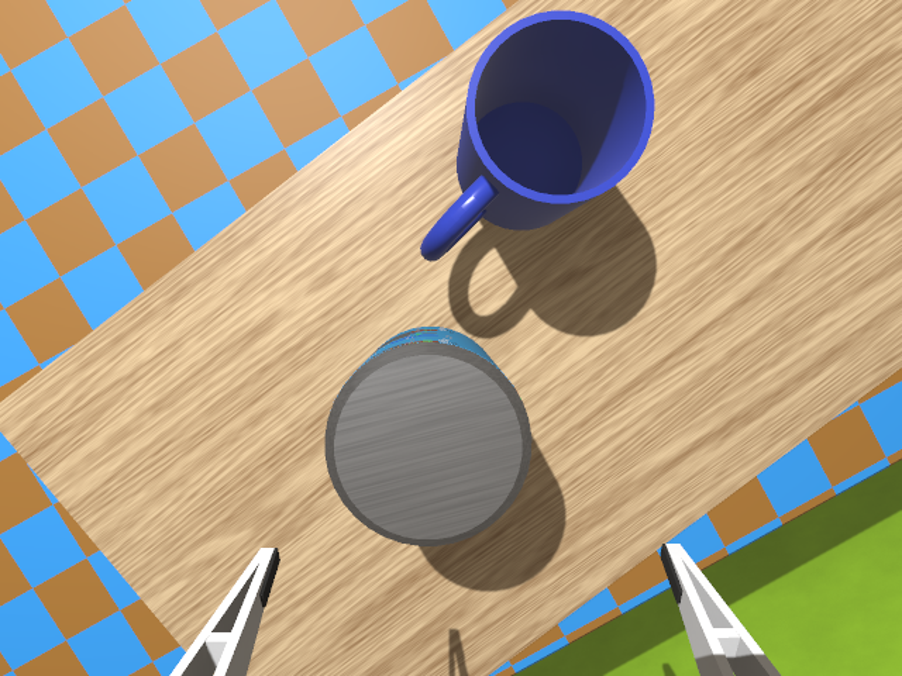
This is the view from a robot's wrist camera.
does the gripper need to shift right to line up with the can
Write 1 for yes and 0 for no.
0

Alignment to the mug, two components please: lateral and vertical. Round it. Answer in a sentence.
To line the gripper up with the mug, it should move 4 centimetres to the right and 6 centimetres up.

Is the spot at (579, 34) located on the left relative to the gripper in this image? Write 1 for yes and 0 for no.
0

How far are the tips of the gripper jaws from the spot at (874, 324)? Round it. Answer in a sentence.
The Euclidean distance from the gripper fingertips to the spot at (874, 324) is 29 centimetres.

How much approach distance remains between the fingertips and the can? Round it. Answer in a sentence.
The along-axis distance from the fingertips to the can works out to 7 centimetres.

